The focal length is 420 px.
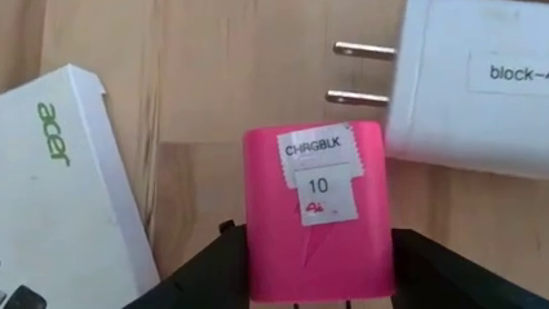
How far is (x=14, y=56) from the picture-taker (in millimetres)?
145

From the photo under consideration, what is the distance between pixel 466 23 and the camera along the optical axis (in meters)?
0.094

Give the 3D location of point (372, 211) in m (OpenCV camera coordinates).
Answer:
(0.021, 0.012, 0.088)

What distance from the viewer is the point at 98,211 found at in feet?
0.382

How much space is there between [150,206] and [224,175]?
2.5 cm

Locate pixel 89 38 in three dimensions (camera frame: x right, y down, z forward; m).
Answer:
(-0.061, -0.038, 0.141)

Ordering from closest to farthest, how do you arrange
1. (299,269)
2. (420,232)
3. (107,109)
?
(299,269) < (420,232) < (107,109)

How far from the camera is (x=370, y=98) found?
0.394 ft

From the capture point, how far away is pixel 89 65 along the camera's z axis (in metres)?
0.139

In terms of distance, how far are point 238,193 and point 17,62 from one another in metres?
0.089

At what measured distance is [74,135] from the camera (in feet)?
0.394

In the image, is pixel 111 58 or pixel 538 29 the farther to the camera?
pixel 111 58

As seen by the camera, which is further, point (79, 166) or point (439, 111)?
point (79, 166)

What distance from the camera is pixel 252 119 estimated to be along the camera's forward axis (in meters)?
0.128

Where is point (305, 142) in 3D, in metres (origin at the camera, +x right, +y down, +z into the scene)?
(0.007, -0.002, 0.091)

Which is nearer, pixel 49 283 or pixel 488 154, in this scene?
pixel 488 154

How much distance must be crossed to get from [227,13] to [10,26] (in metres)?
0.077

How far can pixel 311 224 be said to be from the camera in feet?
0.291

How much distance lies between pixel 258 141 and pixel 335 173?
0.059 ft

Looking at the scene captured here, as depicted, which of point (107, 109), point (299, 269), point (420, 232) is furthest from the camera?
point (107, 109)

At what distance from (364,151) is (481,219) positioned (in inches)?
1.89

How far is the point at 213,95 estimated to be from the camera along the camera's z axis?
0.131 m

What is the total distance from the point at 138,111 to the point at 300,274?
7.8 cm
